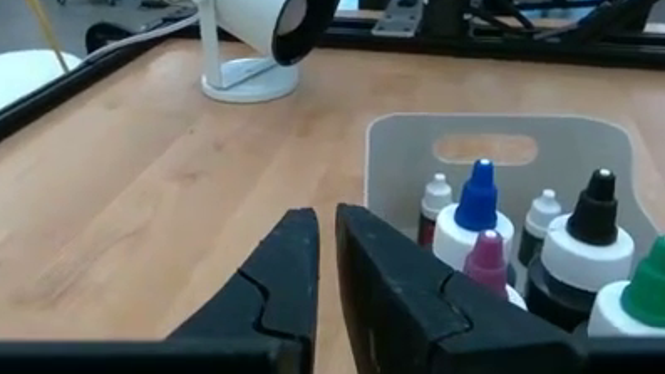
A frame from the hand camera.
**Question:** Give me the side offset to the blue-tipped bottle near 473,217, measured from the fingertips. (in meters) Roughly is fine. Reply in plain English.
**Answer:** I'd say 0.06m right.

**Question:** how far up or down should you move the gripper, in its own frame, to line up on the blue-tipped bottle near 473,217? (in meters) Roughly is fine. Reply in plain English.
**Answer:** Move the gripper 0.05m down.

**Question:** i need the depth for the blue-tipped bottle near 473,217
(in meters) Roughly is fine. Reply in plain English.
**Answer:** 0.20m, roughly.

